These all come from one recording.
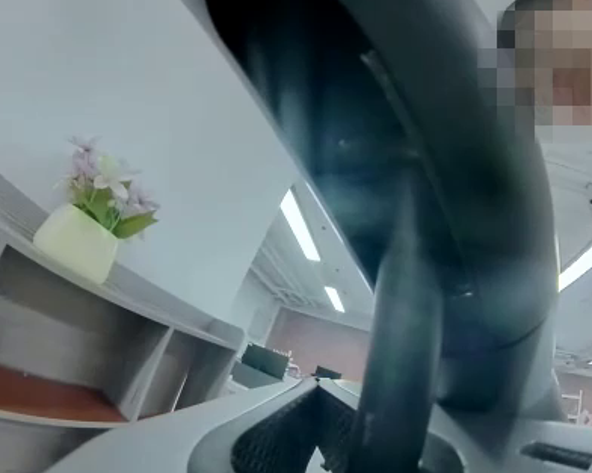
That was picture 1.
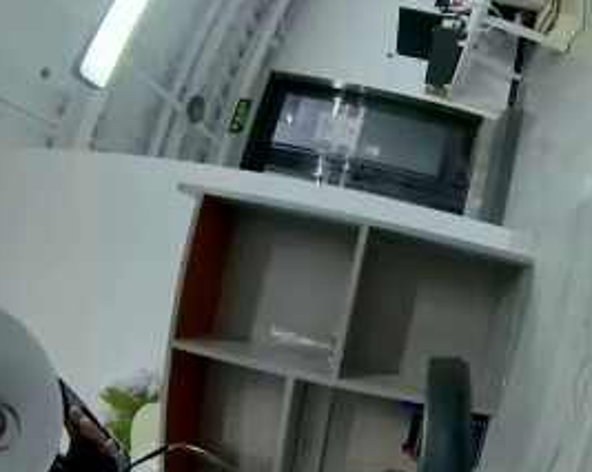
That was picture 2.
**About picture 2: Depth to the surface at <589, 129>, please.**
About 1452 millimeters

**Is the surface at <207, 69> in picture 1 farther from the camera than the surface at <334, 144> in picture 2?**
No

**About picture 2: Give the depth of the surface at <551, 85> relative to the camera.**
About 2126 millimeters

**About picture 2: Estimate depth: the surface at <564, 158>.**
About 1693 millimeters

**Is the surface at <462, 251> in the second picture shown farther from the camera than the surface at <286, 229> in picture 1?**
No

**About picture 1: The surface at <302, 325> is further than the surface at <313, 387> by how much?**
About 4762 millimeters

